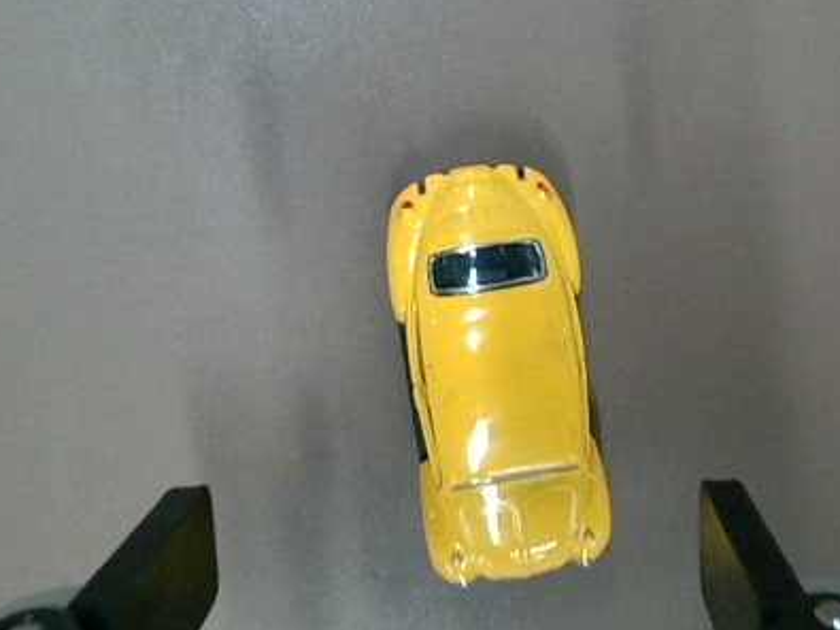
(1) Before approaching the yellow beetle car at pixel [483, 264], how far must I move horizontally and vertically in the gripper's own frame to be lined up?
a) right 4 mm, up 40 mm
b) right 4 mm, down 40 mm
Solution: a)
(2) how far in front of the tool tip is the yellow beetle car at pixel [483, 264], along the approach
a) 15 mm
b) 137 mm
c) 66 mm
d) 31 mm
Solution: d)
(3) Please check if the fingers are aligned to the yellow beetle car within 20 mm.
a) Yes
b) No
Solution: b)
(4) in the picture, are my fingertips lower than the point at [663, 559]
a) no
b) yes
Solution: a)
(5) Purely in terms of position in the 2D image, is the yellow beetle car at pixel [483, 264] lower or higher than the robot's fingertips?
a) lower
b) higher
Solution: b)
